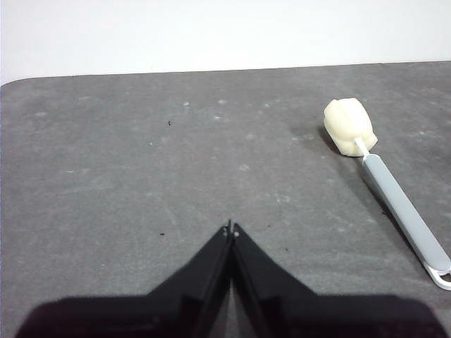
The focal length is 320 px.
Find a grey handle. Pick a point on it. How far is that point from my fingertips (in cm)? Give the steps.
Where the fingertips would meet: pixel (230, 234), depth ≈ 13.3 cm
Grey handle: pixel (425, 243), depth ≈ 27.0 cm
Forward = object depth - fingertip depth = 27.0 - 13.3 = 13.7 cm
Right of the fingertips ≈ 16.3 cm
Down from the fingertips ≈ 3.5 cm
Distance = sqrt(forward^2 + right^2 + down^2) = sqrt(13.7^2 + 16.3^2 + 3.5^2) = 21.6 cm
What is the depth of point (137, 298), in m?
0.06
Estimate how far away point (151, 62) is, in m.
0.72
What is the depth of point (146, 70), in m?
0.73
